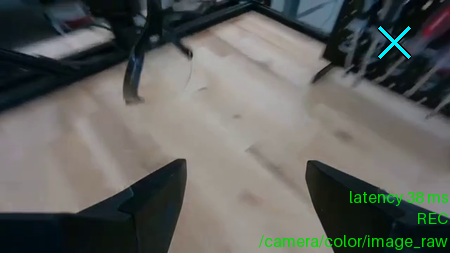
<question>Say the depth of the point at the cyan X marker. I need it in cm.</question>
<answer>About 33.0 centimeters</answer>
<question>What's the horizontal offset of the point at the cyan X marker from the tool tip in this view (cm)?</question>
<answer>Right 23.6 centimeters</answer>
